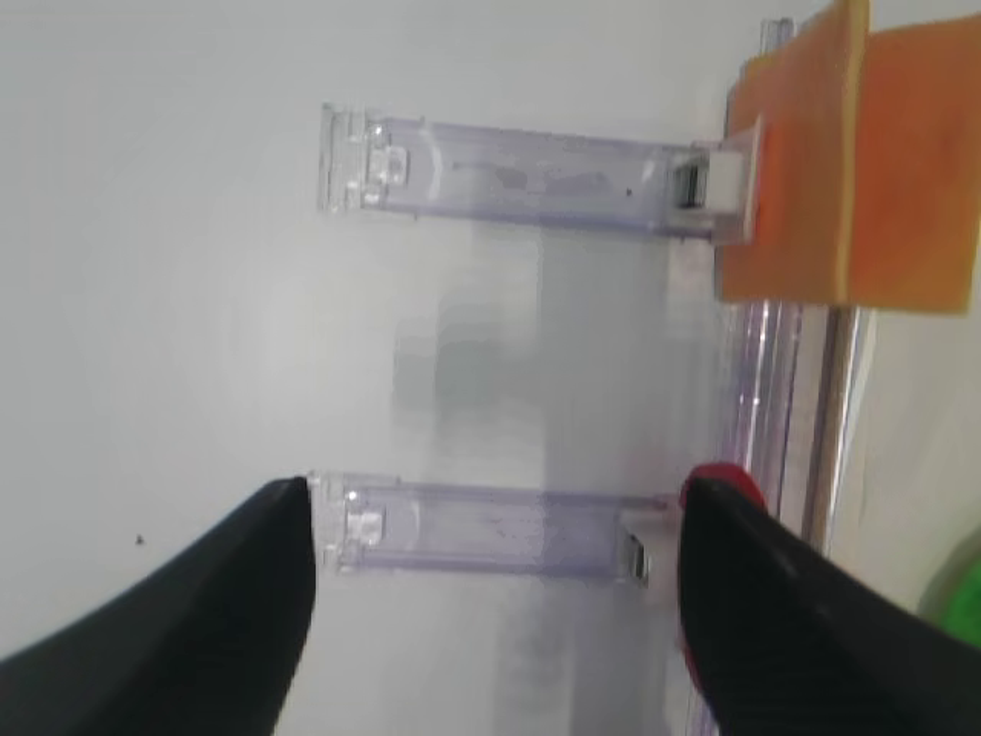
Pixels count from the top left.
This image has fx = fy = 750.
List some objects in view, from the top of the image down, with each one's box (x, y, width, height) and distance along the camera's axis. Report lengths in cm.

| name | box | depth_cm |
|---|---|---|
| orange plastic block | [720, 0, 149, 302] | 22.7 |
| orange plastic block | [848, 15, 133, 298] | 22.7 |
| clear plastic rail | [320, 106, 439, 136] | 29.0 |
| clear plastic rail | [310, 474, 369, 113] | 29.9 |

